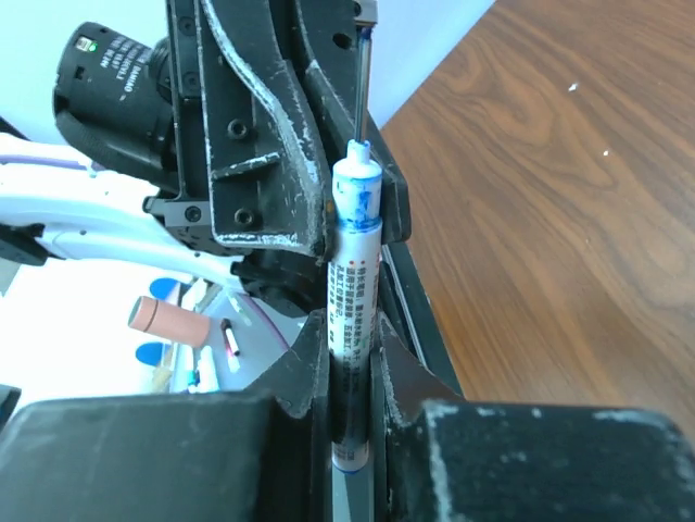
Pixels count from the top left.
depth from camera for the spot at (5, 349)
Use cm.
~190.8 centimetres.

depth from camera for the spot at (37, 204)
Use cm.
~32.4 centimetres.

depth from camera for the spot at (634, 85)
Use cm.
~33.3 centimetres.

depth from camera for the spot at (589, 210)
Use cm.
~32.2 centimetres.

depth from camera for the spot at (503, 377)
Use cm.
~32.4 centimetres.

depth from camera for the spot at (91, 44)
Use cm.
~19.5 centimetres.

